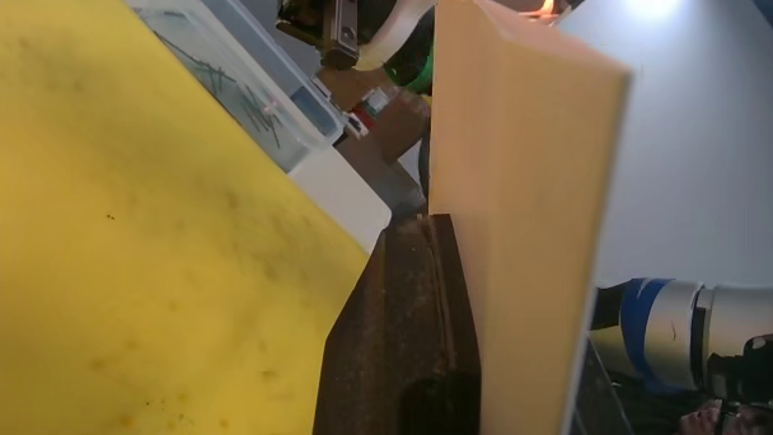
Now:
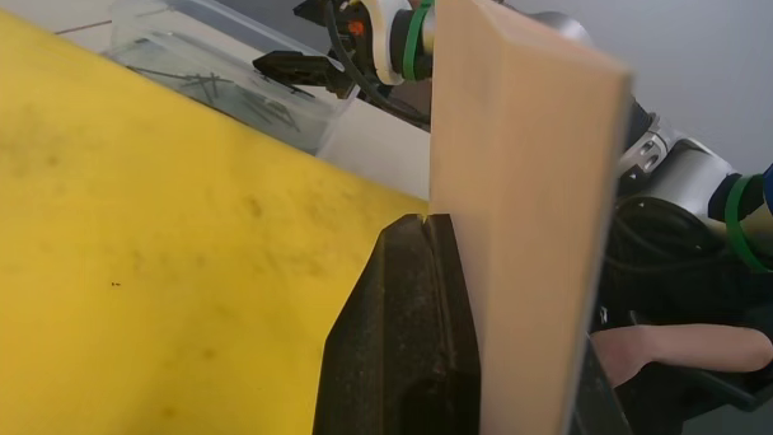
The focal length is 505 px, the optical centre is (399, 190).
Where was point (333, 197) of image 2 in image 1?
[295, 216]
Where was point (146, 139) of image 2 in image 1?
[157, 102]
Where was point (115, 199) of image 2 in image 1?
[122, 142]
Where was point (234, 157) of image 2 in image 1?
[224, 148]
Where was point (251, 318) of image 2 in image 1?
[212, 291]
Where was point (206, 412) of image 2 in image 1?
[162, 356]
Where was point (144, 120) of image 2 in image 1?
[158, 84]
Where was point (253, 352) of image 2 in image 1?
[208, 321]
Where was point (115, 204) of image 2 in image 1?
[121, 147]
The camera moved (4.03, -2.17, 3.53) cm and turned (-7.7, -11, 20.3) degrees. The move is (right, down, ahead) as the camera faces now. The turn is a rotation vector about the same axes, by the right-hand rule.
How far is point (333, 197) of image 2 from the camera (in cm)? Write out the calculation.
In image 1: (295, 216)
Lens distortion: small
With the camera's turn undone = (295, 216) rotated by (7.7, 11, -20.3) degrees = (395, 166)
Parallax in x = 395 − 333 = 62 px
Pixels from centre = 395 − 399 = -4 px
Depth = (focal length × move right − pixels from centre × move ahead) / parallax = (505 × 4.03 − (-4) × 3.53) / 62 = (2035.15 − (-14.12)) / 62 = 2049.27 / 62 = 33.1 cm
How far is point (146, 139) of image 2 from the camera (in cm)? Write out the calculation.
In image 1: (157, 102)
Lens distortion: small
With the camera's turn undone = (157, 102) rotated by (7.7, 11, -20.3) degrees = (236, 110)
Parallax in x = 236 − 146 = 90 px
Pixels from centre = 236 − 399 = -163 px
Depth = (focal length × move right − pixels from centre × move ahead) / parallax = (505 × 4.03 − (-163) × 3.53) / 90 = (2035.15 − (-575.39)) / 90 = 2610.54 / 90 = 29.0 cm
